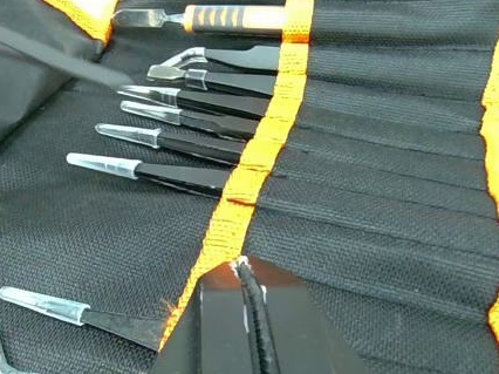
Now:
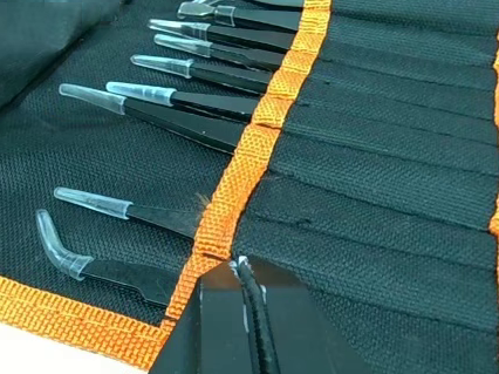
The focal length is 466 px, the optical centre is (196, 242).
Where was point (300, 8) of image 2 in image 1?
[275, 72]
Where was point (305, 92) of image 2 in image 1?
[281, 162]
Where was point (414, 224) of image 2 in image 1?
[411, 321]
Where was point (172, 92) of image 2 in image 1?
[137, 164]
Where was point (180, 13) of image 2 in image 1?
[150, 76]
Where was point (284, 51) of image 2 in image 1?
[258, 117]
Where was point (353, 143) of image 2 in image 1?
[336, 223]
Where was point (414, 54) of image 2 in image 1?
[396, 119]
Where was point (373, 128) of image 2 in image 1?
[357, 205]
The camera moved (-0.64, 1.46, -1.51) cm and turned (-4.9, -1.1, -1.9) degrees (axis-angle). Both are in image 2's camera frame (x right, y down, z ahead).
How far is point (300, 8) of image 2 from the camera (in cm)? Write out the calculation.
Same point in image 1: (275, 72)
Lens distortion: small
Without the rotation = (275, 72) rotated by (4.9, 1.1, 1.9) degrees = (294, 28)
Disparity in y = 28 - 8 = 20 px
Pixels from centre = 28 - 242 = -214 px
Depth = (focal length · move down - pixels from centre · move ahead) / disparity = (466 · 1.46 - (-214) · (-1.51)) / 20 = (680.36 - 323.14) / 20 = 357.22 / 20 = 17.9 cm
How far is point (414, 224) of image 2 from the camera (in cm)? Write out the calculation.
Same point in image 1: (411, 321)
Lens distortion: small
Without the rotation = (411, 321) rotated by (4.9, 1.1, 1.9) degrees = (417, 288)
Disparity in y = 288 - 224 = 64 px
Pixels from centre = 288 - 242 = 46 px
Depth = (focal length · move down - pixels from centre · move ahead) / disparity = (466 · 1.46 - 46 · (-1.51)) / 64 = (680.36 - (-69.46)) / 64 = 749.82 / 64 = 11.7 cm
